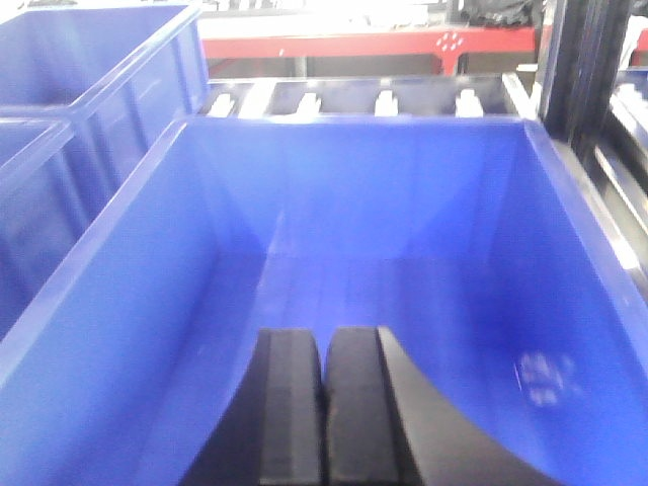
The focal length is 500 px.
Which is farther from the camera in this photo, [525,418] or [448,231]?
[448,231]

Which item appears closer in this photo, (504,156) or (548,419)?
(548,419)

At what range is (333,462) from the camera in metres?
0.077

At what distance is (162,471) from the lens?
38.7 cm

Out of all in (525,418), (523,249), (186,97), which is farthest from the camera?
(186,97)

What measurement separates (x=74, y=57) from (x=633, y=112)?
98.8 centimetres

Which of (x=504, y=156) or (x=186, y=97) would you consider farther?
(x=186, y=97)

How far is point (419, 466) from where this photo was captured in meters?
0.069

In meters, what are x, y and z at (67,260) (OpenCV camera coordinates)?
(-0.168, 0.022, 0.332)

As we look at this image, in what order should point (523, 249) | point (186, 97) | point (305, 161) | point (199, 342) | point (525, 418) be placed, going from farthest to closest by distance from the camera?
point (186, 97) → point (305, 161) → point (199, 342) → point (523, 249) → point (525, 418)

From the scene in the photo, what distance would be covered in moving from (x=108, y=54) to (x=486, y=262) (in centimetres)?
79.4

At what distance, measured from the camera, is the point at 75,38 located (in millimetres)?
943

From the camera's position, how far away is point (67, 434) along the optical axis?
0.310m

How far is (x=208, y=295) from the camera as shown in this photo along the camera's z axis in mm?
533

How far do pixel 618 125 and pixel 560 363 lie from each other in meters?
0.560

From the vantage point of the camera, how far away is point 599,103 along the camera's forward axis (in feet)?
2.549

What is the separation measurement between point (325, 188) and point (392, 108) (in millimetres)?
429

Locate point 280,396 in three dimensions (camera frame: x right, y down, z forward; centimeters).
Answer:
(-0.8, 3.0, 8.9)

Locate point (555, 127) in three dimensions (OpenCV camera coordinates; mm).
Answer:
(364, -157, 795)

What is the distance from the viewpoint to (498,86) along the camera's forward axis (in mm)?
923

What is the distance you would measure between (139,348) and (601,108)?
743 mm

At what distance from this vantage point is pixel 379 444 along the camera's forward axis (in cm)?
8.1

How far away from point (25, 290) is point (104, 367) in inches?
6.88
